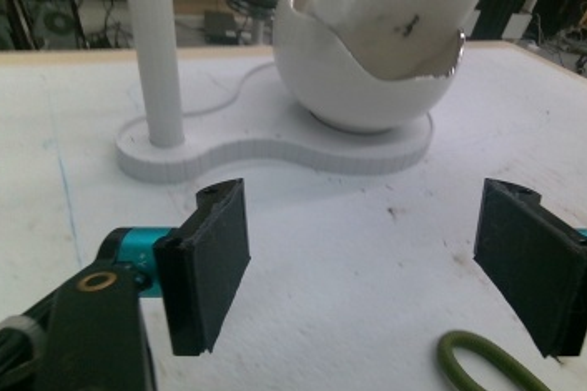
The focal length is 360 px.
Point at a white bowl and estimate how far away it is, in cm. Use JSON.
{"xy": [363, 103], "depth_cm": 22.9}
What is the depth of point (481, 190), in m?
0.271
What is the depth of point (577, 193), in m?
0.296
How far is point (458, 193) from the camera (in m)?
0.262
